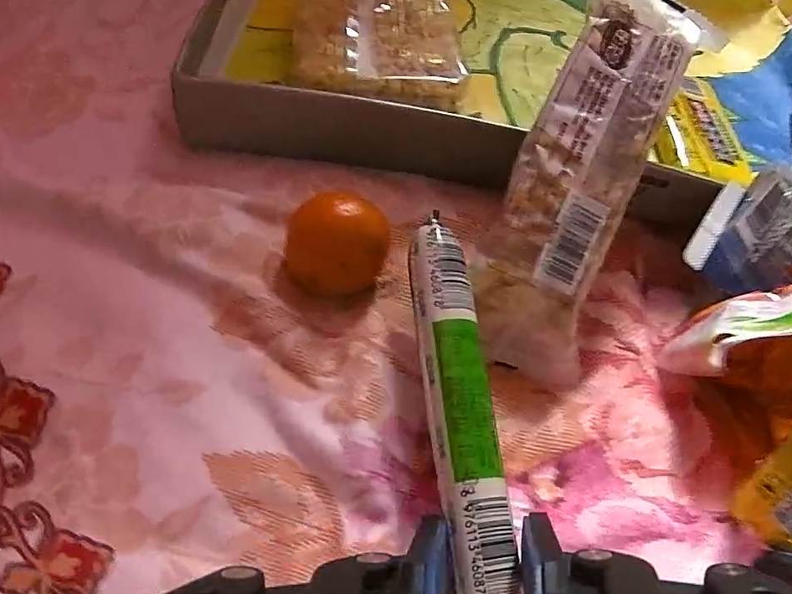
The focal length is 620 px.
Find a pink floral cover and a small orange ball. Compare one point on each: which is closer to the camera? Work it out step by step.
Pink floral cover: at (77, 394), depth ≈ 15.3 cm
Small orange ball: at (337, 235), depth ≈ 18.2 cm
Depths: 15.3 < 18.2
Closer: pink floral cover
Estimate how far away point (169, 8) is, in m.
0.24
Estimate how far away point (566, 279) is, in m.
0.19
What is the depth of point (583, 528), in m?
0.18
